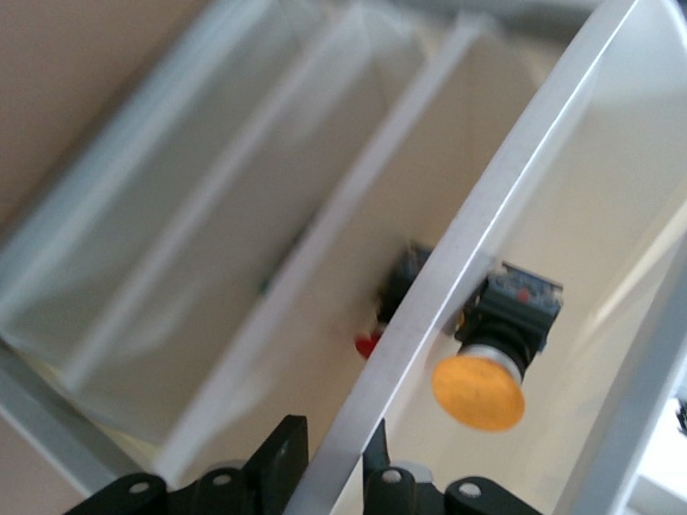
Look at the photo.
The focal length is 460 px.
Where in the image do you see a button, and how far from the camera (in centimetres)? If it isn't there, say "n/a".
x=481, y=385, 17.8 cm
